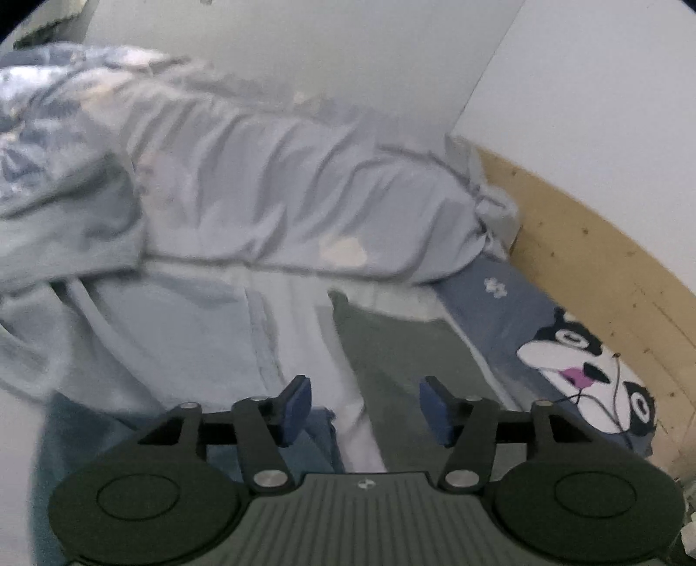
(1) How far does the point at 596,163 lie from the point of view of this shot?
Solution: 29.4 in
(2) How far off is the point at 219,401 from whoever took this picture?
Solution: 10.4 in
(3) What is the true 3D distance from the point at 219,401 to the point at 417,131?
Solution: 40.5 in
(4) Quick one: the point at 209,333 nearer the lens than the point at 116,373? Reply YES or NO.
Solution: NO
